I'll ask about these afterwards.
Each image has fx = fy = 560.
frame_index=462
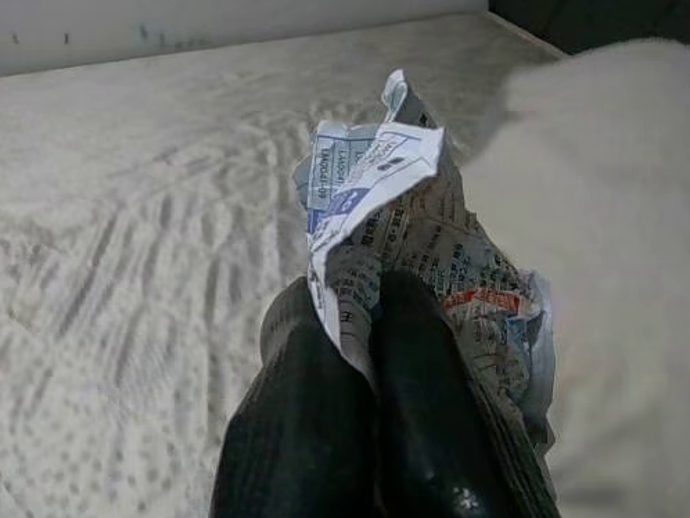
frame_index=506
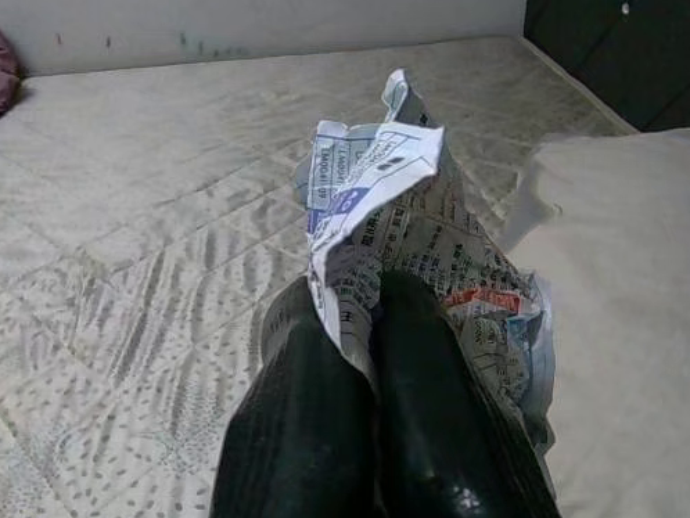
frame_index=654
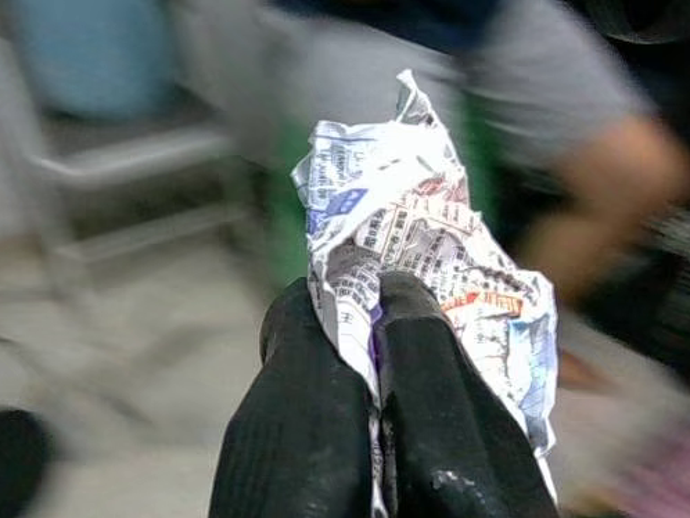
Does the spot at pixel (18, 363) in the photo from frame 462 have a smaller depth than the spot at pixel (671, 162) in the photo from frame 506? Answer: yes
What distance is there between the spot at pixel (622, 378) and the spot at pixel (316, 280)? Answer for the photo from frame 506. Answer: around 38.2 centimeters
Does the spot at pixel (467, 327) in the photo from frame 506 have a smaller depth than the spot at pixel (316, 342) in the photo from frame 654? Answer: no
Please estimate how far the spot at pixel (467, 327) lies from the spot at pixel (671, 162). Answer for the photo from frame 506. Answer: around 57.4 centimeters
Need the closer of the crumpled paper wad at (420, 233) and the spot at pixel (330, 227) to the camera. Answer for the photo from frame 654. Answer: the spot at pixel (330, 227)
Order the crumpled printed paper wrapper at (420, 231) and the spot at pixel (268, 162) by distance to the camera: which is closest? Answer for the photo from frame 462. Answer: the crumpled printed paper wrapper at (420, 231)
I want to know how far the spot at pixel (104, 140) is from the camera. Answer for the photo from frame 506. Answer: around 103.4 centimeters
